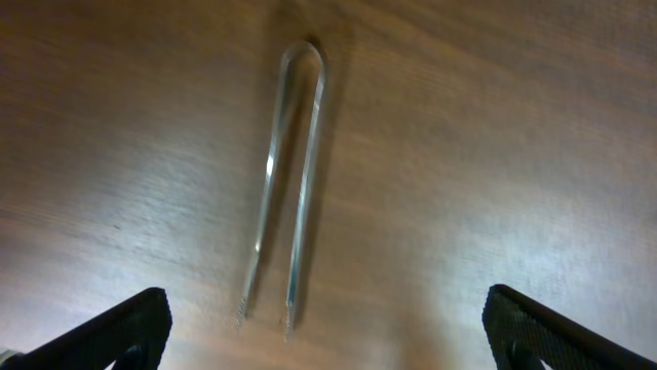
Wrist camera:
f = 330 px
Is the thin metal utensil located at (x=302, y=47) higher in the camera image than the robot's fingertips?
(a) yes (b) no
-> a
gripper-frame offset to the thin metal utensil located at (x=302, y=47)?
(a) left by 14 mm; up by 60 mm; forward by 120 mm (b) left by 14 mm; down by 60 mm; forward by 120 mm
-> a
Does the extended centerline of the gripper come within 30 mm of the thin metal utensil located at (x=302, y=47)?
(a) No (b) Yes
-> a
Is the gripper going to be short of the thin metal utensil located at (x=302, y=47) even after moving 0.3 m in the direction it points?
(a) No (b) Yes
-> a
